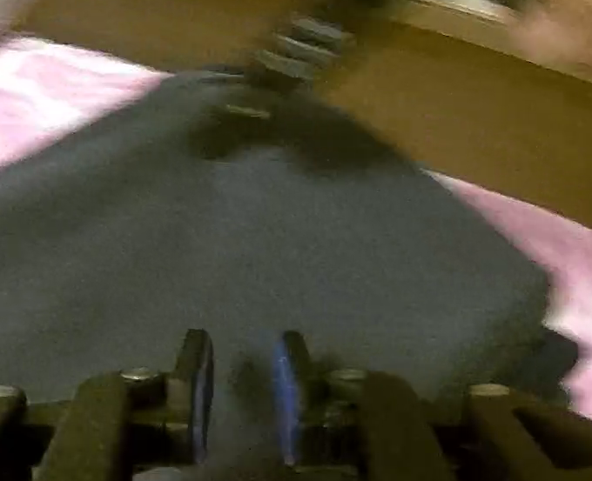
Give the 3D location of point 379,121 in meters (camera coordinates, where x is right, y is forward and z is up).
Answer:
(0.157, 1.213, 0.221)

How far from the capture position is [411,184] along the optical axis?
207 millimetres

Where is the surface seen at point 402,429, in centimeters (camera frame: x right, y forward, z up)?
(1.5, 8.5, -2.5)

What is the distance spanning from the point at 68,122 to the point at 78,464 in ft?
1.431

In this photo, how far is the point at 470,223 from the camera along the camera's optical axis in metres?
0.199

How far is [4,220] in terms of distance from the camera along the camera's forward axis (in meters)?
0.191

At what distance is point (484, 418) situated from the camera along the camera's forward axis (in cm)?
8.5

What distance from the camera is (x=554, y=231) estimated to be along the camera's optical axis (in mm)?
398

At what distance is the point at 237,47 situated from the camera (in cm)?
133.1

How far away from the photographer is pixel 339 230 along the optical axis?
0.648 feet

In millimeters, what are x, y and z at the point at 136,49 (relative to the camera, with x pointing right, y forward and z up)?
(-343, 1351, 413)

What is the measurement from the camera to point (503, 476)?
7.3 centimetres

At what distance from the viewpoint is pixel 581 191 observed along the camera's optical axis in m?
1.104
